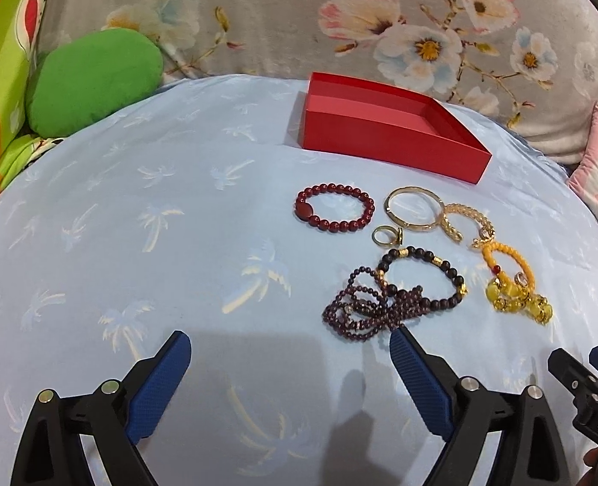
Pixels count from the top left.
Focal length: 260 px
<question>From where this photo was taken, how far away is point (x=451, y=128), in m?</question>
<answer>0.348 metres</answer>
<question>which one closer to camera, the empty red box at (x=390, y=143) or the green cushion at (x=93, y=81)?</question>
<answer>the empty red box</answer>
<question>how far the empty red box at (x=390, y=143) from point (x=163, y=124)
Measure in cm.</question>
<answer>30.6 centimetres</answer>
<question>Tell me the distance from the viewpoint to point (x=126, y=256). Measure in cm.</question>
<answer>16.0 centimetres</answer>
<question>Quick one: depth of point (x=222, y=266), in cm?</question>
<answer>16.4 centimetres</answer>
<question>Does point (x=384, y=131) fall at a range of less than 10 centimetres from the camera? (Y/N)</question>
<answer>N</answer>
